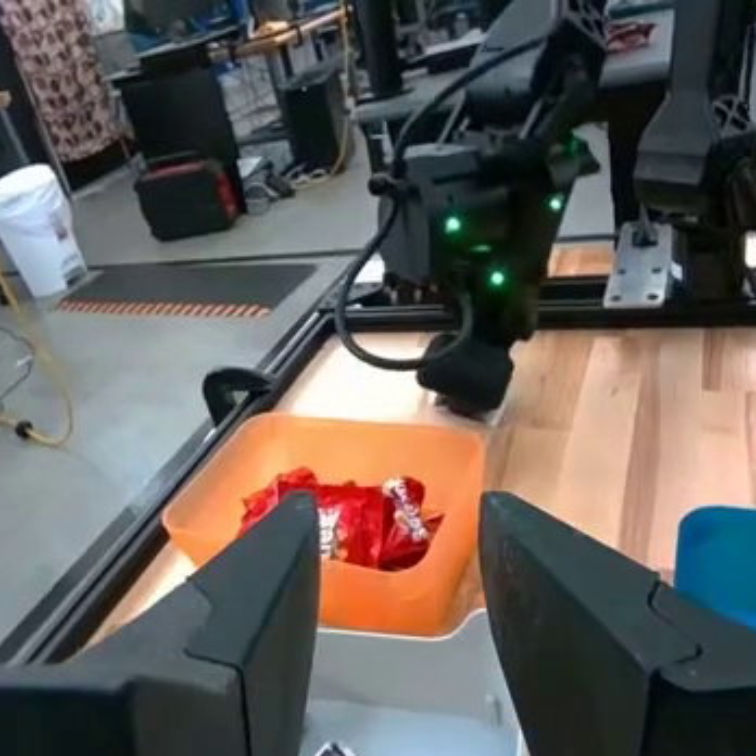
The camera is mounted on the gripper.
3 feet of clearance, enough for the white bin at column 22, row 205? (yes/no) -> Yes
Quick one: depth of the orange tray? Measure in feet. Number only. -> 1.6
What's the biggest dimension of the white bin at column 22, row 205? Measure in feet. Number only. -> 2.2
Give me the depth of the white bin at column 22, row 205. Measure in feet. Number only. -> 12.2
